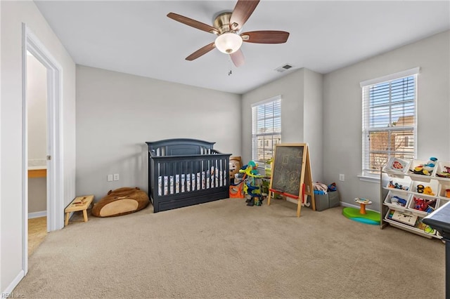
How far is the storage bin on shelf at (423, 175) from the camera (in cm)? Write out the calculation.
Edge pixels: (409, 167), (436, 167)
True span ≈ 32.1 cm
Span in the image = 436 - 409 = 27 px
Focal length ≈ 180 px
Depth = focal length * true span / span in the image = 180 * 32.1 / 27 = 214.0 cm
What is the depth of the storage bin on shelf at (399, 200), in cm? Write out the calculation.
Edge pixels: (385, 197), (409, 202)
True span ≈ 30.6 cm
Span in the image = sqrt((409 - 385)^2 + (202 - 197)^2) = 25 px
Depth = focal length * true span / span in the image = 180 * 30.6 / 25 = 220.3 cm
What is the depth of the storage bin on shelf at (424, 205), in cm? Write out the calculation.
Edge pixels: (410, 199), (435, 208)
True span ≈ 30.5 cm
Span in the image = sqrt((435 - 410)^2 + (208 - 199)^2) = 27 px
Depth = focal length * true span / span in the image = 180 * 30.5 / 27 = 203.3 cm
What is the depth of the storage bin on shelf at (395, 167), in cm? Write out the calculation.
Edge pixels: (385, 164), (408, 171)
True span ≈ 29.6 cm
Span in the image = sqrt((408 - 385)^2 + (171 - 164)^2) = 24 px
Depth = focal length * true span / span in the image = 180 * 29.6 / 24 = 222.0 cm
